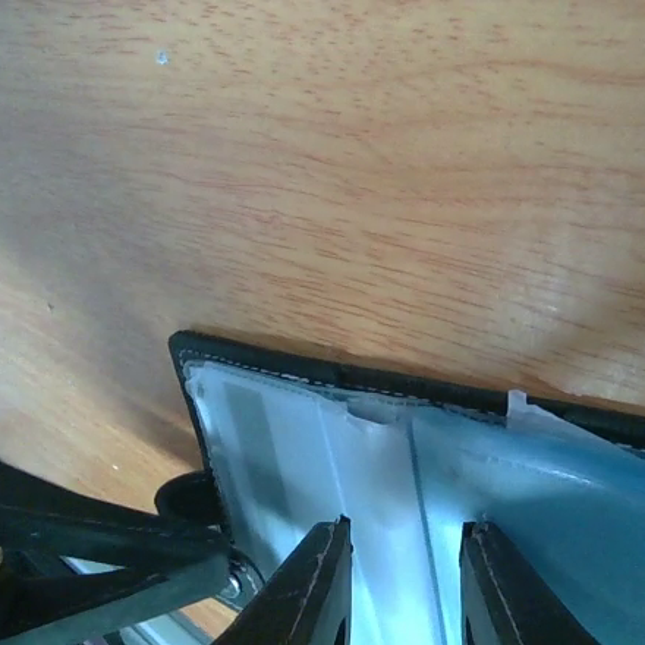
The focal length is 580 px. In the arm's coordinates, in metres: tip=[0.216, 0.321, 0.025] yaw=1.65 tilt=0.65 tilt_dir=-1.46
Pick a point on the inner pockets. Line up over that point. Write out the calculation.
Inner pockets: at (376, 469)
Where the gripper would land: (432, 525)
Error right in the image: about -0.012 m
Error up in the image: about 0.008 m
Image right, in the arm's axes = (cos(yaw), sin(yaw)) = (cos(1.65), sin(1.65)) = (-0.079, 0.997)
Image up, in the arm's axes = (-sin(yaw), cos(yaw)) = (-0.997, -0.079)
Move = error right * image right + error up * image up = -0.012 * (-0.079, 0.997) + 0.008 * (-0.997, -0.079) = (-0.007, -0.013) m
Goal = tip + move = (0.216, 0.321) + (-0.007, -0.013) = (0.209, 0.308) m
Length of the move = sqrt((-0.007)^2 + (-0.013)^2) = 0.015 m
Lined up before the move (within 0.02 m)? 0.015 < 0.02, so yes
